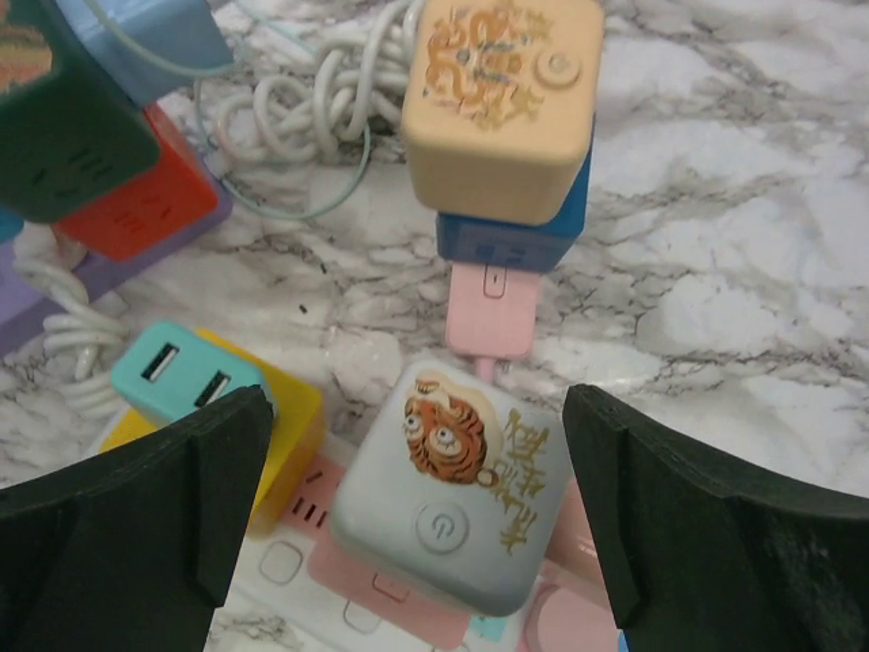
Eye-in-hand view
<question>If someone slid the yellow plug @ (300, 427) over to the beige cube @ (503, 87), would it travel up or down in the frame?</question>
<answer>Up.</answer>
<question>Imagine someone sliding the beige cube @ (503, 87) over to the yellow plug @ (300, 427). Right or left, in the image?</question>
<answer>Left.</answer>
<question>To reach the light blue plug @ (173, 372) in this image, which way should the beige cube @ (503, 87) go vertically?</question>
<answer>Down.</answer>
<question>To bring the light blue plug @ (173, 372) to the beige cube @ (503, 87), is the motion to the right or to the left in the image?</question>
<answer>Right.</answer>
<question>Will the fingertips stop short of the beige cube @ (503, 87) if the gripper is pushed forward 0.1 metres?</question>
<answer>No.</answer>
